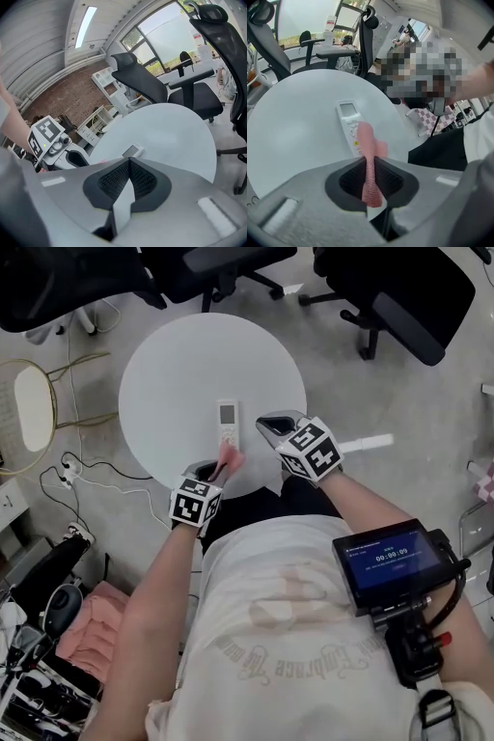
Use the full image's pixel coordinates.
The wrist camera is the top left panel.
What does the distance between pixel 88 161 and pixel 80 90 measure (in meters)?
3.186

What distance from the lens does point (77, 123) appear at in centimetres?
250.2

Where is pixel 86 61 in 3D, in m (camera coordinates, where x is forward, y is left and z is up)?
(2.199, 1.575, 2.490)

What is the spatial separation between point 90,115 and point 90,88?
110.6 cm

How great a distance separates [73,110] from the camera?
2.409 m

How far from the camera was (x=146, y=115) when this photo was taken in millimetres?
325

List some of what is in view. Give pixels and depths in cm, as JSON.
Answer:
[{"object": "remote", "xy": [132, 151], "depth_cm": 20.5}]

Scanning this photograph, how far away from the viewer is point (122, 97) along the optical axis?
2.862 metres

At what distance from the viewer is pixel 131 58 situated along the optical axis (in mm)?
567

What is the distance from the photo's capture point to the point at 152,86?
0.596 meters

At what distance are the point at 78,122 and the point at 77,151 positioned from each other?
2805 mm

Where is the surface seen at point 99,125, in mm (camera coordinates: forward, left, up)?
(2708, 911, -85)

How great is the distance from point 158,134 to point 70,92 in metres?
3.247

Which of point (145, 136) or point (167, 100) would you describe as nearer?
point (145, 136)

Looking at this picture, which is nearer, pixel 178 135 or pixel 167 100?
pixel 178 135

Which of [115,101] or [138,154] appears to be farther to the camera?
[115,101]

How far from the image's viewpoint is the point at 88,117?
247.3cm

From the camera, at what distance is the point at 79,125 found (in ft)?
8.323
